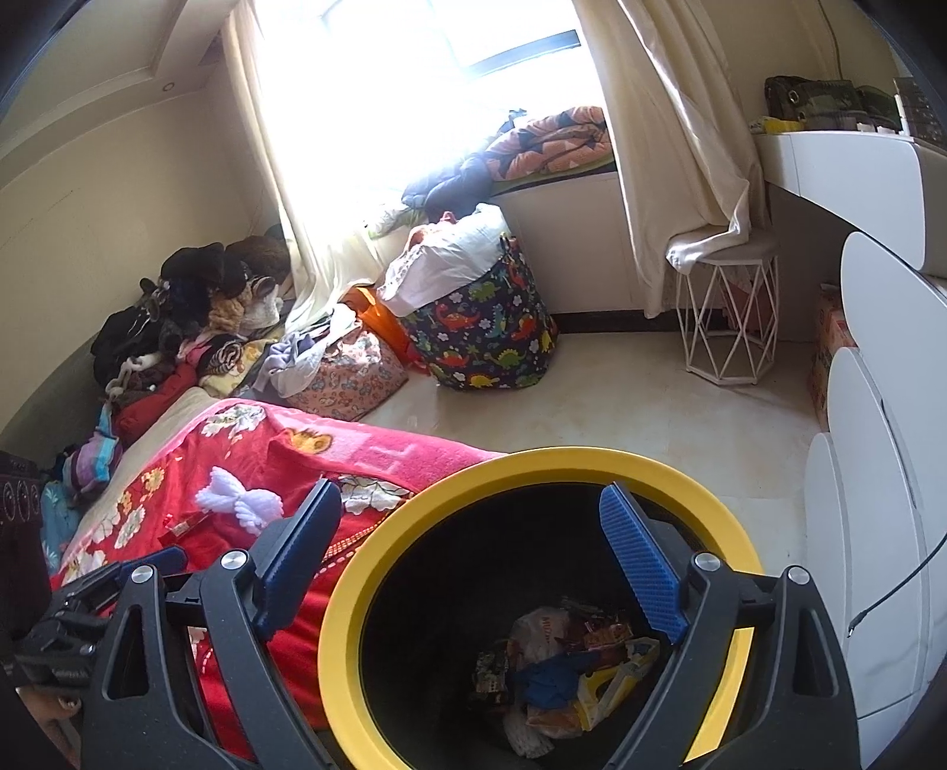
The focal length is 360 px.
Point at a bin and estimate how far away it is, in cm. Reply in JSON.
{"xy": [508, 536], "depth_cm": 29.4}
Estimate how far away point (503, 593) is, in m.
0.329
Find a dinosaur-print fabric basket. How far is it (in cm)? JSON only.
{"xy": [491, 332], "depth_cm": 119.5}
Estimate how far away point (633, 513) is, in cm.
9.3
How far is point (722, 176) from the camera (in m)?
0.663
